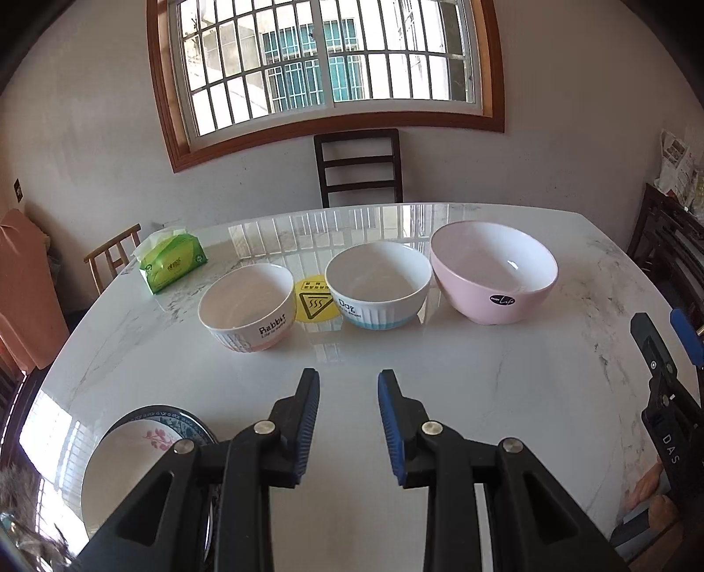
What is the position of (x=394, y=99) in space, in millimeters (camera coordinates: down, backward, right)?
(-875, -900, 203)

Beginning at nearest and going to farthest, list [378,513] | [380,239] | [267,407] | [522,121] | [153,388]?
[378,513], [267,407], [153,388], [380,239], [522,121]

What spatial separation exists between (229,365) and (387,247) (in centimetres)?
22.7

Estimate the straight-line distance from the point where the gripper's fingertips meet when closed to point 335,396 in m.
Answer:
0.116

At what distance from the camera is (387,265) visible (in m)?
0.318

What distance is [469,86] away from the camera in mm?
846

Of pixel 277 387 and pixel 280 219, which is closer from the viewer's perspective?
pixel 277 387

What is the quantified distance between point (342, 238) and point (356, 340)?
0.239m

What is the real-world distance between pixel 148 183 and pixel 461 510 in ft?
4.947

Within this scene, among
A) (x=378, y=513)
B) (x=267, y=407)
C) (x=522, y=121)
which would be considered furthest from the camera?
(x=522, y=121)

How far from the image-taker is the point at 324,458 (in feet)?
0.625

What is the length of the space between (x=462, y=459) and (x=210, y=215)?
1.328m

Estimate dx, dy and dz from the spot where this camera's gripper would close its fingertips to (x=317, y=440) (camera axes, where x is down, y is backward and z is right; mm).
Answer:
(78, -73, -25)

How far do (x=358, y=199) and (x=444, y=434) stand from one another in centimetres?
111.9

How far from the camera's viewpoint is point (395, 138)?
2.941 feet

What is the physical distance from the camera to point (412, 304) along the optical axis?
0.248 meters

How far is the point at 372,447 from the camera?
0.639 feet

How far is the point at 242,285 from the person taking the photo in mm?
311

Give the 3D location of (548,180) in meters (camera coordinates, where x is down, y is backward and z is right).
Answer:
(-0.612, -0.959, 0.994)

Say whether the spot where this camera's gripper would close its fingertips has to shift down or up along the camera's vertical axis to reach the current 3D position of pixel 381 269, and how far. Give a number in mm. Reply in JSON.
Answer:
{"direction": "up", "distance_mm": 77}

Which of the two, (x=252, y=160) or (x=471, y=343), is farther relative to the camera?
(x=252, y=160)

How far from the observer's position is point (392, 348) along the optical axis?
0.270m

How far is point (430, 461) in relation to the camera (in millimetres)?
67

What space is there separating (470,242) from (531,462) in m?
0.290

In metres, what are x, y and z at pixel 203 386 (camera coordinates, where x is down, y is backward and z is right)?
(0.090, -0.253, -0.156)

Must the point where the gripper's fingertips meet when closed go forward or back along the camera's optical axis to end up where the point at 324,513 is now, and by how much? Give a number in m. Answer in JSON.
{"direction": "forward", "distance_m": 0.025}
